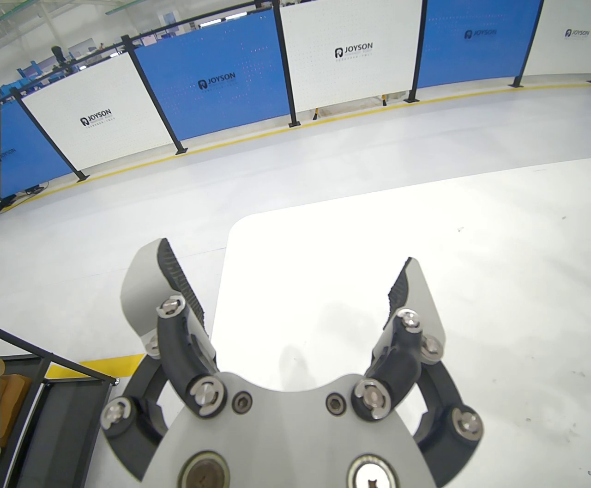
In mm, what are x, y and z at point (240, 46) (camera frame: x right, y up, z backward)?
(-456, 1958, -2035)

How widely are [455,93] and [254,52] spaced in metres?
2.421

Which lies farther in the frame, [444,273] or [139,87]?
[139,87]

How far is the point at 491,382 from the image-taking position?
0.672 feet

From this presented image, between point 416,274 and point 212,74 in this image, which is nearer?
point 416,274

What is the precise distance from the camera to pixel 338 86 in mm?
2384

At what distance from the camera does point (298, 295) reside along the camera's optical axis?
31.2 centimetres

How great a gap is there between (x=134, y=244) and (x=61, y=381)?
0.948 meters

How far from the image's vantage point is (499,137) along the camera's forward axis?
1769 millimetres

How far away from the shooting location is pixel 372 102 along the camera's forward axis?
2.582m

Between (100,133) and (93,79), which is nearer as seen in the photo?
(93,79)

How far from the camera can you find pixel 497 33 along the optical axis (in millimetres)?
2048

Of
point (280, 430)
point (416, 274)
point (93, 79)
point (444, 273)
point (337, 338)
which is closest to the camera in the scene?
point (280, 430)

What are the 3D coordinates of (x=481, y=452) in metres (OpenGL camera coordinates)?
(0.172, -0.179, -0.171)

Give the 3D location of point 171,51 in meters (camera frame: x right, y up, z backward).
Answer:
(-1.112, 1.900, -1.995)

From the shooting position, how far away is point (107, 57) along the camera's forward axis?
1964 millimetres

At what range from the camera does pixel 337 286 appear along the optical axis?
31.0 cm

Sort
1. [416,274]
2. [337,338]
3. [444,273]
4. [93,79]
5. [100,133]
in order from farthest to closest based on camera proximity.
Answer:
1. [100,133]
2. [93,79]
3. [444,273]
4. [337,338]
5. [416,274]

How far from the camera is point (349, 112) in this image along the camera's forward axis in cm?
258.6

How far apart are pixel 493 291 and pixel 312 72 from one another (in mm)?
2775

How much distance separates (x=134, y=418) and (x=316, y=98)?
2.994m

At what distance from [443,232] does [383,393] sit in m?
0.363

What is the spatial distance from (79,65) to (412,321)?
3473 millimetres
